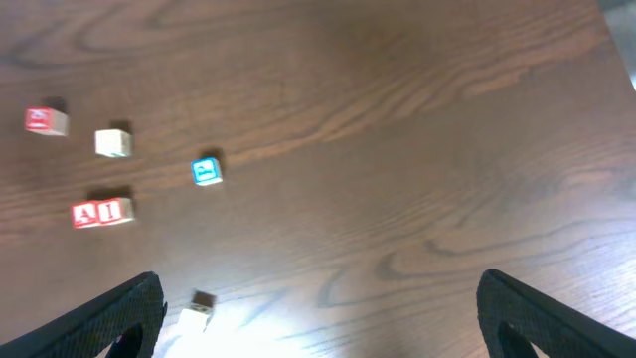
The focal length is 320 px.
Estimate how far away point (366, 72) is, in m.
0.485
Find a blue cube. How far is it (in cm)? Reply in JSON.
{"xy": [206, 170], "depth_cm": 42.5}
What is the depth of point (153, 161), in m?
0.453
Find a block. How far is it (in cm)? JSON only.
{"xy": [113, 139], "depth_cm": 42.3}
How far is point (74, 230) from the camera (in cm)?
43.7
